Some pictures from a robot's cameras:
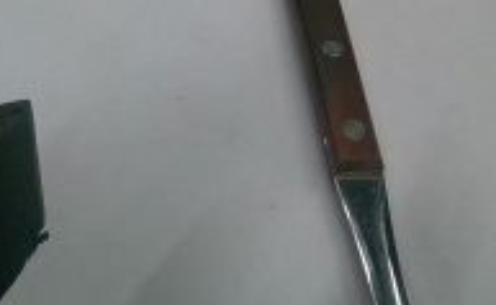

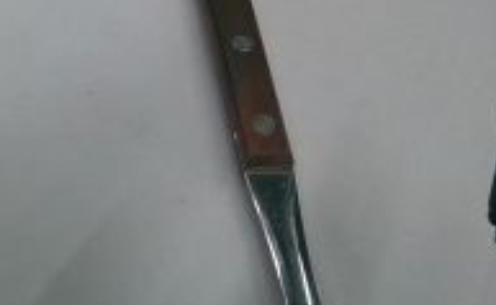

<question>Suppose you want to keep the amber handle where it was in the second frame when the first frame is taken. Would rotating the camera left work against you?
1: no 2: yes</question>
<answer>2</answer>
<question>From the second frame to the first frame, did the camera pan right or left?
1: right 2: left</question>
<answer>2</answer>
